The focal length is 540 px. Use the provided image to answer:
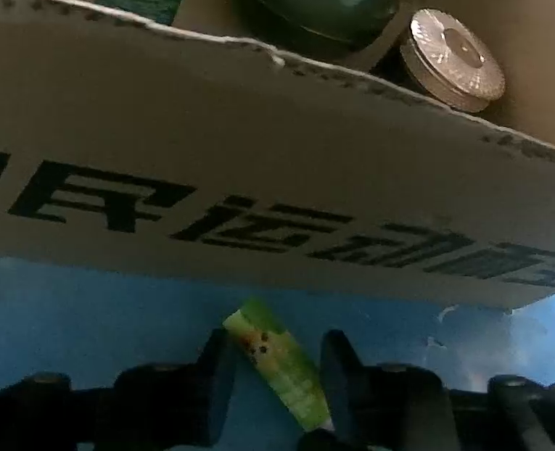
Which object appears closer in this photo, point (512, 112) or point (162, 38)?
point (162, 38)

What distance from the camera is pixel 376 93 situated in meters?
0.087

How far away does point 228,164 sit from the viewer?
4.22 inches

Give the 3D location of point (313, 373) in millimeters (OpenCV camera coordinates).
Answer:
(12, 49, 174)

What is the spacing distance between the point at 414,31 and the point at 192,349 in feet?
0.570

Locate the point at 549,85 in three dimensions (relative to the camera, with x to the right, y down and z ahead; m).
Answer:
(0.133, -0.068, 0.235)

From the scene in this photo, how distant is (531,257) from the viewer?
6.48 inches

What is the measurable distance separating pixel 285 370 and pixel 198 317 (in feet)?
0.112

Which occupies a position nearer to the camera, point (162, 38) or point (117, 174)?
point (162, 38)

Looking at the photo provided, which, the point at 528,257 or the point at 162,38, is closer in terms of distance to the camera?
the point at 162,38

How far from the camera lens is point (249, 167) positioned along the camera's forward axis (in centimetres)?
10.9

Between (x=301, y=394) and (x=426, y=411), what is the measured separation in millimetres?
88

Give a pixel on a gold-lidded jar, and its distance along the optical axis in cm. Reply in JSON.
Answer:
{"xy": [450, 61], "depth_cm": 23.8}

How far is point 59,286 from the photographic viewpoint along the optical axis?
16.3 centimetres

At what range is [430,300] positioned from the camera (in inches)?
8.57

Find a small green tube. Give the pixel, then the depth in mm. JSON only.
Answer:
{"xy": [272, 360], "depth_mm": 170}

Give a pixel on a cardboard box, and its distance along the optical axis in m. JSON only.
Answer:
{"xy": [54, 127], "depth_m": 0.093}

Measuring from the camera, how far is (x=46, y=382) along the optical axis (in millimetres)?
93

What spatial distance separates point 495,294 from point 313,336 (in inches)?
3.09

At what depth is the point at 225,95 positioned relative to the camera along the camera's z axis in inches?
3.41
